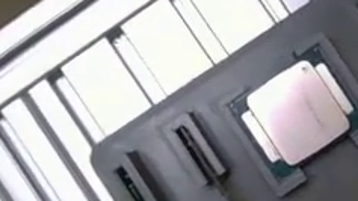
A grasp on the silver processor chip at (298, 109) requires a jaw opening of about 5 centimeters.
